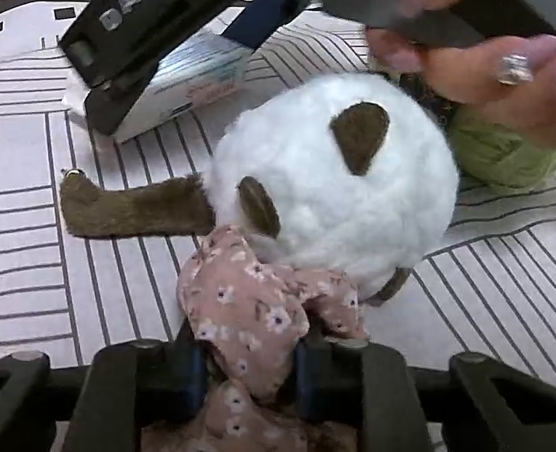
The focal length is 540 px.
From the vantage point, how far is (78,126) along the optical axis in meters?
0.241

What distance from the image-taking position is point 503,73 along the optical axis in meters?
0.136

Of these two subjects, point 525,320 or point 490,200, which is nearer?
point 525,320

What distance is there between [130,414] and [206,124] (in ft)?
0.632

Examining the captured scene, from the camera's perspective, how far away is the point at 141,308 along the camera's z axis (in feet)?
0.578

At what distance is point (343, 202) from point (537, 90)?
6.3 cm

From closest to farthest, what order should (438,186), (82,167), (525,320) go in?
(438,186) → (525,320) → (82,167)

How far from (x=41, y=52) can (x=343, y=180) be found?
0.232 m

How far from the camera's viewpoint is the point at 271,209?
0.507 feet

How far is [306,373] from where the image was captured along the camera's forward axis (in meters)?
0.104

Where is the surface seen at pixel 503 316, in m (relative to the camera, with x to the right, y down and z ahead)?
(0.087, 0.036, 0.195)

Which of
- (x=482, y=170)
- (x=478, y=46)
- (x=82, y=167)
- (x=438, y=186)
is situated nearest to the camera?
(x=478, y=46)

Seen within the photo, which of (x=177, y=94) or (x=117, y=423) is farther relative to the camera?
(x=177, y=94)

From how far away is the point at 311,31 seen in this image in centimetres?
37.2

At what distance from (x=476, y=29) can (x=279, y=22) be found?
12.4cm

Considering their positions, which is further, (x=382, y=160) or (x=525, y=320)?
(x=525, y=320)

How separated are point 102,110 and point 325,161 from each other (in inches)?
3.89

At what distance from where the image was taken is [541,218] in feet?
0.803

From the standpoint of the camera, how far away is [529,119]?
0.140 m

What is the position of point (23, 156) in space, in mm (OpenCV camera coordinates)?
(-113, -30, 221)

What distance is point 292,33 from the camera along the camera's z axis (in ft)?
1.196

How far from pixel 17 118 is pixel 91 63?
0.119 m

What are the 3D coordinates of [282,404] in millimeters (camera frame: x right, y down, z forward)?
(1, 40, 118)
